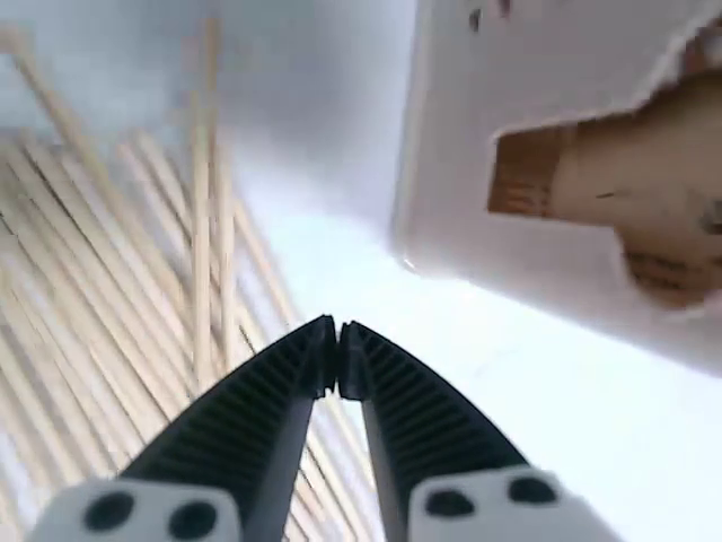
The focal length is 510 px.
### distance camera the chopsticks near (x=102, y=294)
6.9 inches.

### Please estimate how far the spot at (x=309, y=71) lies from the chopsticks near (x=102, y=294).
4.3 inches.

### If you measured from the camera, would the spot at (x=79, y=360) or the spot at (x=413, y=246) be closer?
The spot at (x=79, y=360).

